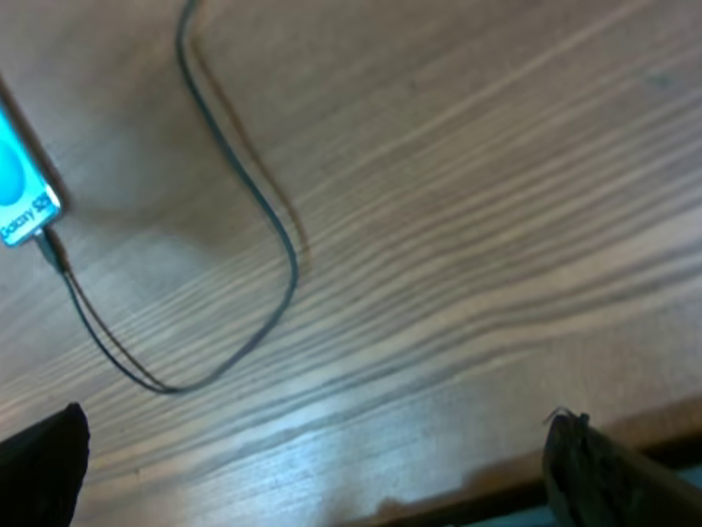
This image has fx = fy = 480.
Input: Depth order question: does the spot at (647, 300) come after the spot at (493, 504) going away from the camera? Reply YES or NO.
Output: NO
Input: Depth reading at the spot at (221, 229)? Measure in millimeters.
Output: approximately 314 millimetres
Input: I want to know how far the spot at (647, 300) is from the spot at (204, 188). Measure in millimeters.
Output: approximately 271 millimetres
Input: What distance separates the spot at (686, 416) from the camera? Measure in millimeters.
Output: approximately 280 millimetres
Input: Please report the distance between the lens and the spot at (136, 173). Measure in millimeters.
Output: approximately 317 millimetres
Input: In this picture, how far from the camera is the spot at (204, 188)? Measure in millimeters.
Output: approximately 309 millimetres
Input: depth of the spot at (265, 229)
Measure in millimeters.
Output: approximately 307 millimetres
